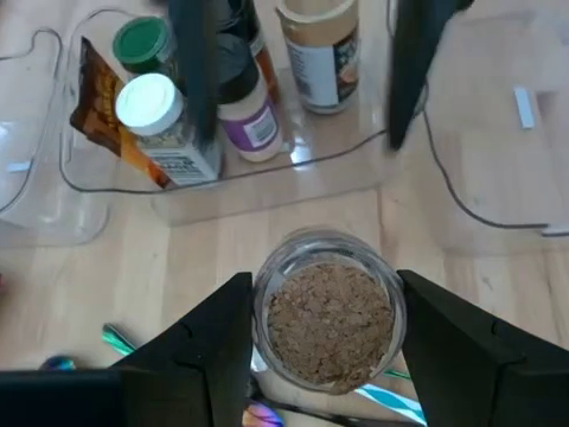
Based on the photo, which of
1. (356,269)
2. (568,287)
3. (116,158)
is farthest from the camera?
(116,158)

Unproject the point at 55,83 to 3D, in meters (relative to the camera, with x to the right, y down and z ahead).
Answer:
(-0.266, -0.150, 0.443)

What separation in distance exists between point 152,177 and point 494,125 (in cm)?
30.0

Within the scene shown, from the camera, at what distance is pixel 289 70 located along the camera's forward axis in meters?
0.39

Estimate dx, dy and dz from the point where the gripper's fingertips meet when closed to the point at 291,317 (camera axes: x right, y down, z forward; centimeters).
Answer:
(-0.9, 0.3, -2.4)

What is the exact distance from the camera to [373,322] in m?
0.09

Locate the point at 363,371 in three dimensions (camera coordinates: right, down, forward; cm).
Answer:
(1.7, 3.5, 8.4)

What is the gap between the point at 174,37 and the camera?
0.12m

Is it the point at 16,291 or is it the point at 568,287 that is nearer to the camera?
the point at 568,287

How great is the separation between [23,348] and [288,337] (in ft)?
1.17

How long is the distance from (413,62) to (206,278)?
0.842 ft

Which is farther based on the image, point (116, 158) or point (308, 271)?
point (116, 158)

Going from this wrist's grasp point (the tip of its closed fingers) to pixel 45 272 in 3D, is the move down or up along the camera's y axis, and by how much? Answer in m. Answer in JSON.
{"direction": "down", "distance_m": 0.035}

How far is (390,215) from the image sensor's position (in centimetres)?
31.8

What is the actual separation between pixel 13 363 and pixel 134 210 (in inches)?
6.67

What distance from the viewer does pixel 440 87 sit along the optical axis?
349mm

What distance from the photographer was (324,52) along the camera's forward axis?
28.9 cm

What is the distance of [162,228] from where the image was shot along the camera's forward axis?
1.161 feet

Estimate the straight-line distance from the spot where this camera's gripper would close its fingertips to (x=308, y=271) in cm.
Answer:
2.4

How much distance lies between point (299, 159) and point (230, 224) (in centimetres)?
8.6

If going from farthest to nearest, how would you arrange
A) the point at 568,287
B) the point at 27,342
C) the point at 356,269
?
the point at 27,342
the point at 568,287
the point at 356,269

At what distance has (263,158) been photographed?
0.35 meters

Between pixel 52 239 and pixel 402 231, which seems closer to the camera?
pixel 402 231

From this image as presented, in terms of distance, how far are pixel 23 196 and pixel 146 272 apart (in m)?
0.17

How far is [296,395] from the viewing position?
284mm

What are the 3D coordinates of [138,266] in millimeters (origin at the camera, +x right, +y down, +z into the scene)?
(-132, 48, 345)

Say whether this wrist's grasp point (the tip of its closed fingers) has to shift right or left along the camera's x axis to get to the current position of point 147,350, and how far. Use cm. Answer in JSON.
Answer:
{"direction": "left", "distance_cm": 3.3}
